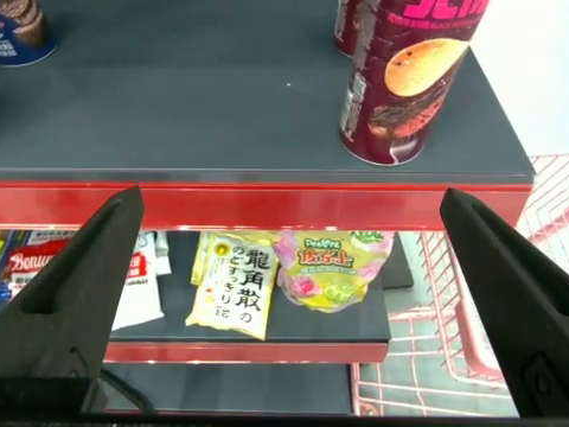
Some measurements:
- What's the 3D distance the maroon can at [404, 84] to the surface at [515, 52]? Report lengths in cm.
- The actual distance between the maroon can at [404, 84] and the surface at [515, 52] is close to 224.4 centimetres.
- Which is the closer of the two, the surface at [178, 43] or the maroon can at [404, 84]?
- Out of the surface at [178, 43] and the maroon can at [404, 84], closest to the camera is the maroon can at [404, 84].
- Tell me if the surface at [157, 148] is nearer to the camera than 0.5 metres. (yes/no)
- Yes
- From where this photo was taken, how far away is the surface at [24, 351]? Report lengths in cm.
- The distance from the camera to the surface at [24, 351] is 6.5 centimetres.
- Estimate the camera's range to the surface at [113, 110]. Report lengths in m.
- Looking through the camera, the surface at [113, 110] is about 0.316 metres away.
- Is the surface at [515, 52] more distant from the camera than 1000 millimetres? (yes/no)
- Yes
